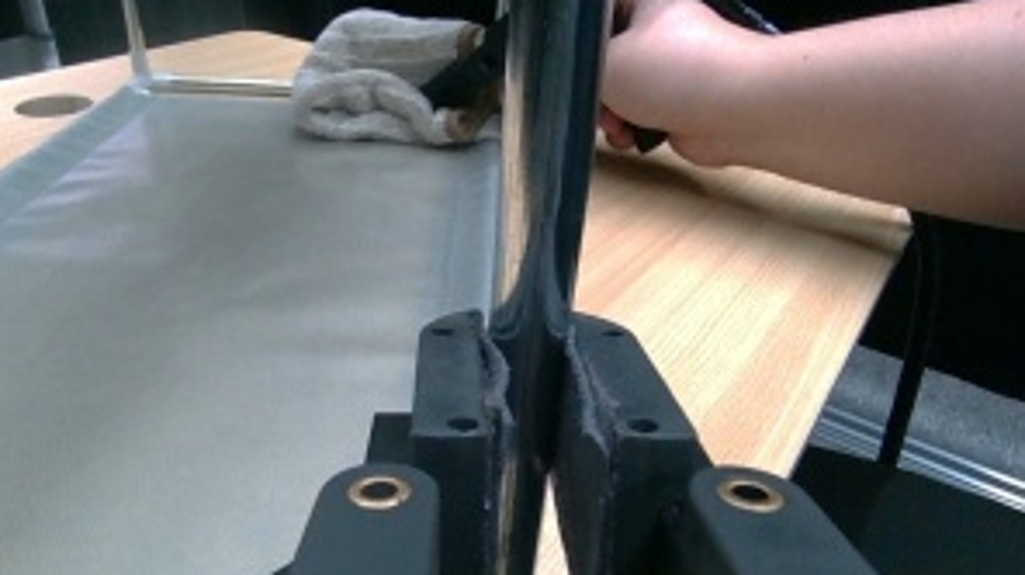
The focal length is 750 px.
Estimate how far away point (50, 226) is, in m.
0.367
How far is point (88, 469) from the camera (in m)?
0.233
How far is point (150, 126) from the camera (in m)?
0.491
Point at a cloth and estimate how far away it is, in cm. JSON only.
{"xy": [379, 57], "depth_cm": 47.7}
